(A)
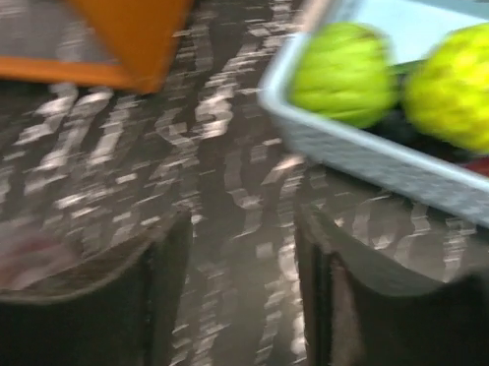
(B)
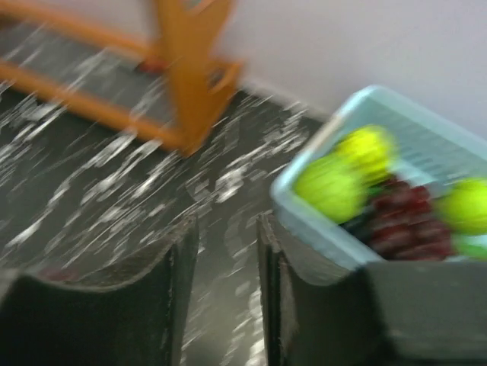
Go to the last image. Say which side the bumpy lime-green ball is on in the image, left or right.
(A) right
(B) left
(A) right

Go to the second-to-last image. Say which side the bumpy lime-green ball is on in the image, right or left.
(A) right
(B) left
(A) right

